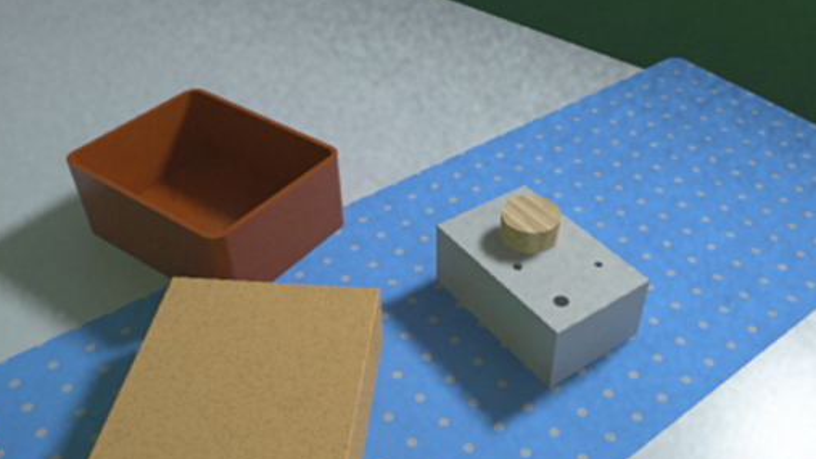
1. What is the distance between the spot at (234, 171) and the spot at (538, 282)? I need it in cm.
25 centimetres
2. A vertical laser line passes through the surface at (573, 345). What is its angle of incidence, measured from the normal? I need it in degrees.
90 degrees
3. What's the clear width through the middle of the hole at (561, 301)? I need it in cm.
1 centimetre
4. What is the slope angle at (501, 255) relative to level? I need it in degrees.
1 degree
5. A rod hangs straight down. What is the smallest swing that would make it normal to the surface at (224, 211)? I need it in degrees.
0 degrees
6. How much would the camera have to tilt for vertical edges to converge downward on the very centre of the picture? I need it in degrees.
50 degrees
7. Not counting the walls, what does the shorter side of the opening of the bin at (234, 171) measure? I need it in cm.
10 centimetres
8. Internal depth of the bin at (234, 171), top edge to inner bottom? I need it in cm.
5 centimetres
